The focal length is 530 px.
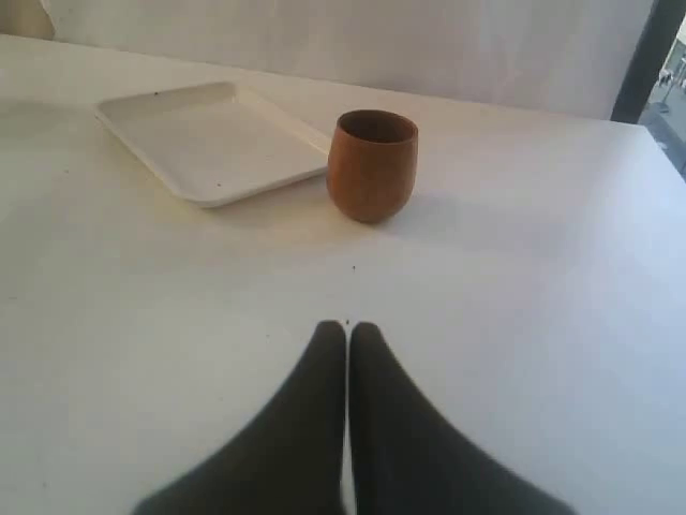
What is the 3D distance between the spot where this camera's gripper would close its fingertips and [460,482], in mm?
60

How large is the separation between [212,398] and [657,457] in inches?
9.56

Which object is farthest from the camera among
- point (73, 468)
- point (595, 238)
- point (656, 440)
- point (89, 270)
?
point (595, 238)

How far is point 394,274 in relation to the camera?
0.393m

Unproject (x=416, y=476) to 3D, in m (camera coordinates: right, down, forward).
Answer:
(0.009, 0.028, 0.063)

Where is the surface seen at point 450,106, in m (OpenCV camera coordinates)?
(0.141, -0.166, 0.687)

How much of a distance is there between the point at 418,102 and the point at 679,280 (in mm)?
377

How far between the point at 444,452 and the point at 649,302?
1.282 feet

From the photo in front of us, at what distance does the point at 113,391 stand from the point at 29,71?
52.6 centimetres

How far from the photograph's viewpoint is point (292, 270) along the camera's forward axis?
38.6cm

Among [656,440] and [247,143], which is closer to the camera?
[656,440]

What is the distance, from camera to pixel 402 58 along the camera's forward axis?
702 mm

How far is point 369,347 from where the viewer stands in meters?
0.106

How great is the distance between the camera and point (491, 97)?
0.713 meters

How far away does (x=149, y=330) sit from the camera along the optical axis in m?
0.327

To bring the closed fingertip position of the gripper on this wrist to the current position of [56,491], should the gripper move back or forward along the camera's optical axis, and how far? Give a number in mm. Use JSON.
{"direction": "forward", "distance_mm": 123}

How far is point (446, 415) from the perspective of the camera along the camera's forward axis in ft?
0.972

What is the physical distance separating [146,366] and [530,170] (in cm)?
42.5

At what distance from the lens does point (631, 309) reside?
386mm

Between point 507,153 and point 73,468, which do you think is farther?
point 507,153

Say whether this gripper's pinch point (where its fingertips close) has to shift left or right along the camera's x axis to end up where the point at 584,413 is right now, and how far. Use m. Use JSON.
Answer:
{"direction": "right", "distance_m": 0.138}

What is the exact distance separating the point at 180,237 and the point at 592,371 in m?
0.301

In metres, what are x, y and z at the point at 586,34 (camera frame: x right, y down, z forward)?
(0.301, -0.245, 0.655)

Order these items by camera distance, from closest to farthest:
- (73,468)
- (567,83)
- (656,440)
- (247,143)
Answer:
(73,468)
(656,440)
(247,143)
(567,83)

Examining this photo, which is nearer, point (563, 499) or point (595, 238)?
point (563, 499)

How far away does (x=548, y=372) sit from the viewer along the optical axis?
329 mm

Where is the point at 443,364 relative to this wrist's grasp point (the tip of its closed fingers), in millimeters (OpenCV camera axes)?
(61, 46, 206)
